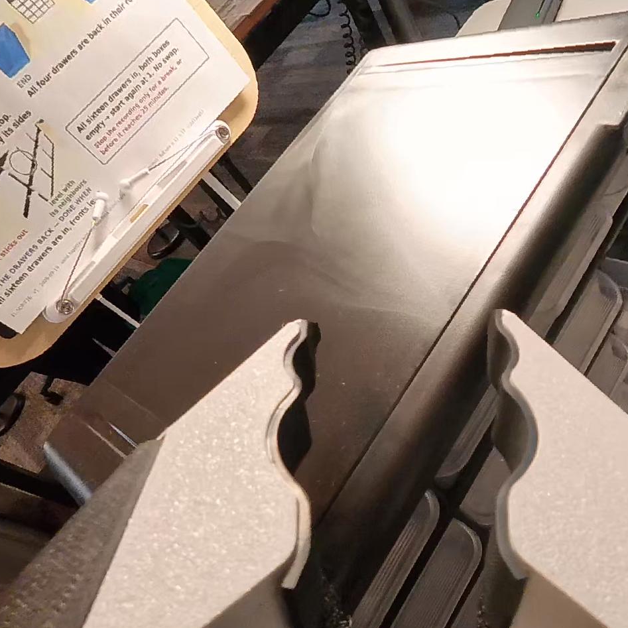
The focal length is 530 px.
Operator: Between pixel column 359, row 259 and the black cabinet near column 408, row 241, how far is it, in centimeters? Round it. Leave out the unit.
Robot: 2
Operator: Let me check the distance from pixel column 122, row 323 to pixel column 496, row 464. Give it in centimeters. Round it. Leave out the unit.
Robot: 211
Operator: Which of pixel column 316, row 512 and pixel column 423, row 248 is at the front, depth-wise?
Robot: pixel column 316, row 512
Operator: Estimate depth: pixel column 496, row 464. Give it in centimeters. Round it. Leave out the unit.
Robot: 19
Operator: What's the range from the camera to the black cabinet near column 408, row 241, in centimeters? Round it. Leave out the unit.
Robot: 19
